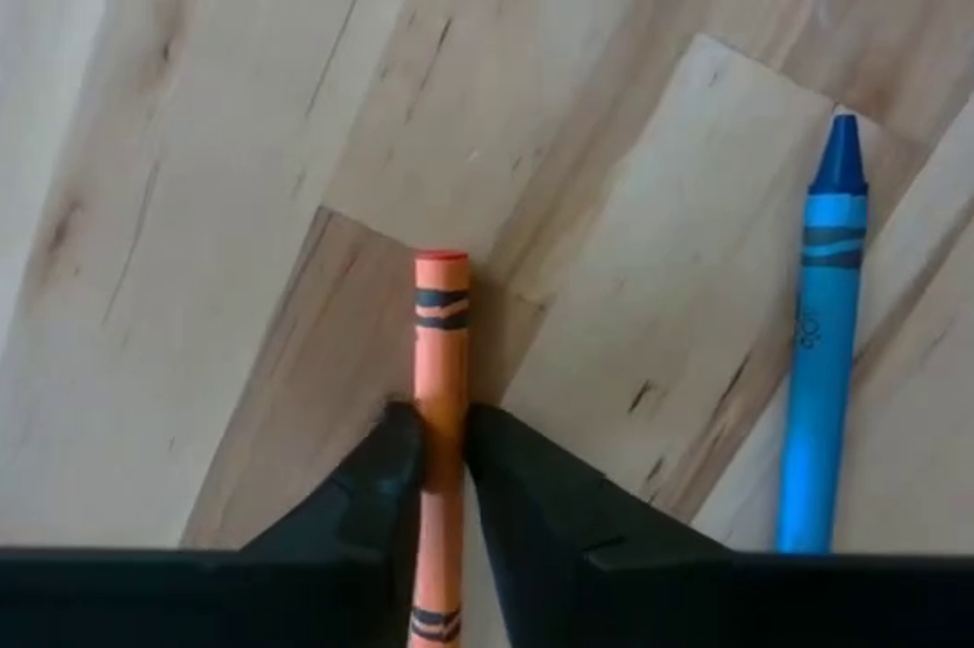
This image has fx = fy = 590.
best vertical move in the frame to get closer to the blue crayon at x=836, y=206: up
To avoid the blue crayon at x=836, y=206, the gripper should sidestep left.
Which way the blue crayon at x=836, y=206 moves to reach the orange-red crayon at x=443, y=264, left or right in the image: left.
